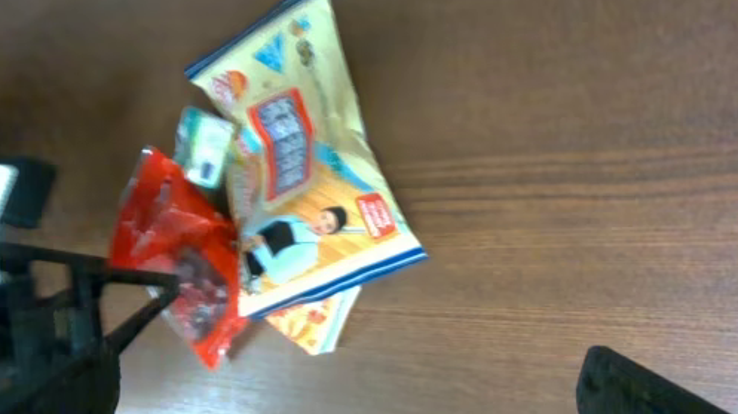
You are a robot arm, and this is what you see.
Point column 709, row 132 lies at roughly 11 inches from the camera.
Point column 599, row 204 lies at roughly 11 inches from the camera.
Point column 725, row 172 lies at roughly 10 inches from the camera.
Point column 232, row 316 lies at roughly 15 inches from the camera.
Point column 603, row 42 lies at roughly 12 inches from the camera.
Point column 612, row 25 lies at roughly 12 inches from the camera.
